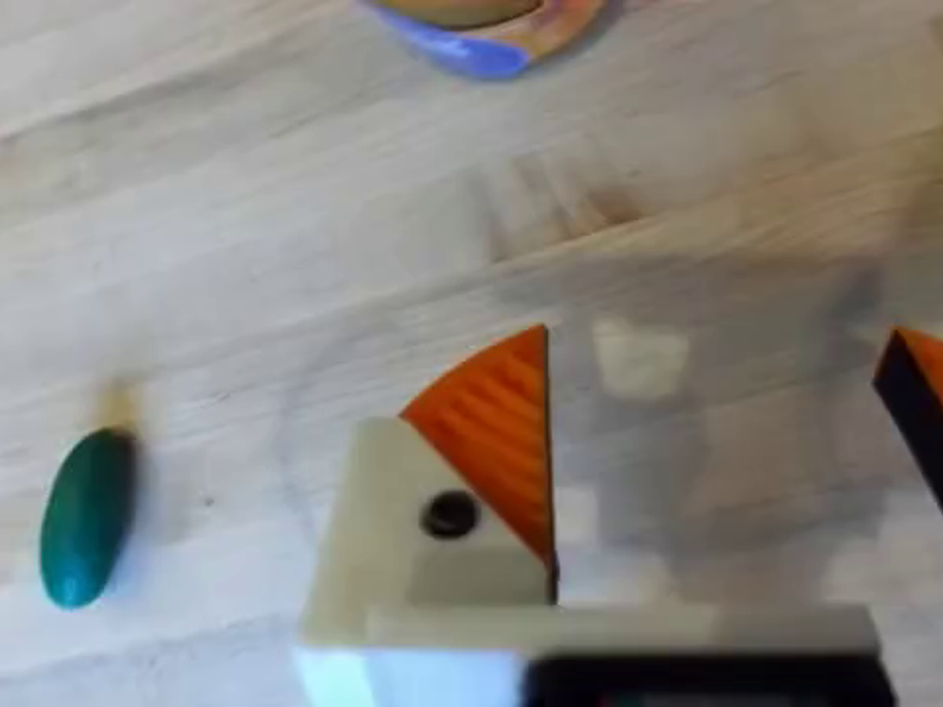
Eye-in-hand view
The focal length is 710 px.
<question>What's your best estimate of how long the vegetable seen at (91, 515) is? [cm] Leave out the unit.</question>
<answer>11.3</answer>
